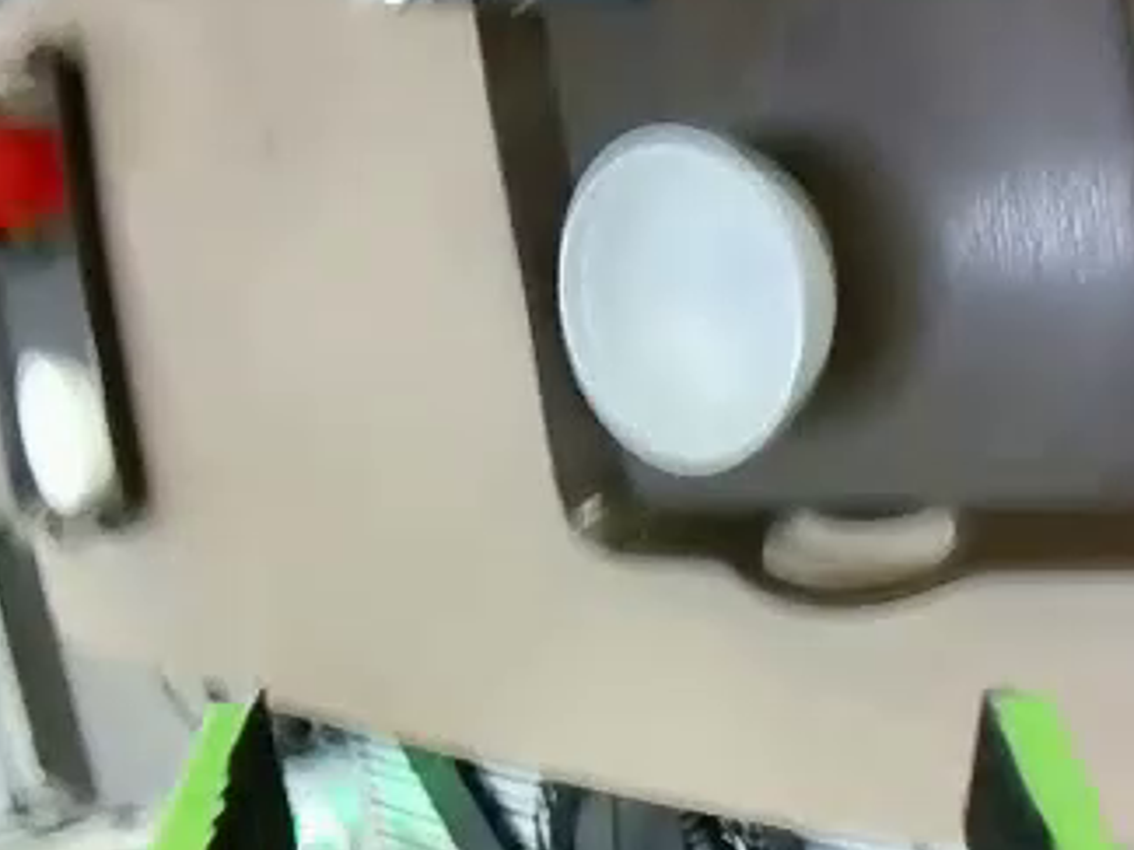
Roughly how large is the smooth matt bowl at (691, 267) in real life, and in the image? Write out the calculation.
True size ~ 12.1 cm
Edge pixels: (696, 131), (696, 473)
Apparent size = 473 - 131 = 342 px
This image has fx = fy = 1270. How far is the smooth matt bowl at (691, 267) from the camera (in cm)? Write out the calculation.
Depth = focal length * true size / apparent size = 1270 * 12.1 / 342 = 44.9 cm
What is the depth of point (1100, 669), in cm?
40.9
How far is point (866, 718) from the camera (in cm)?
48.7
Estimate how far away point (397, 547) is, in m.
0.700
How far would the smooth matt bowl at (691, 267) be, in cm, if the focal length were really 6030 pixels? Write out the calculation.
Depth = focal length * true size / apparent size = 6030 * 12.1 / 342 = 213.3 cm
